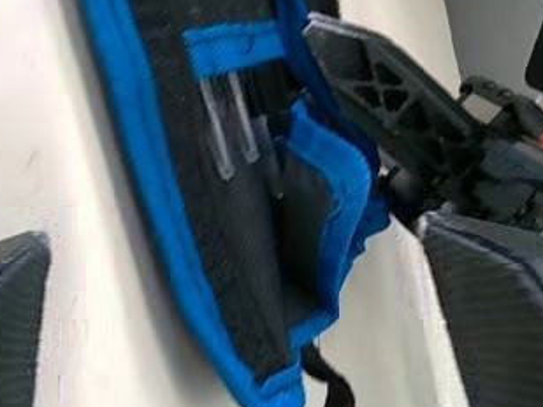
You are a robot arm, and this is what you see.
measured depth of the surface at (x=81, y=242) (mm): 126
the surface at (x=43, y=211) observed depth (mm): 117
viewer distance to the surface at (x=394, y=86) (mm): 235
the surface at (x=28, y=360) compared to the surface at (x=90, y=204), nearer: surface at (x=28, y=360)
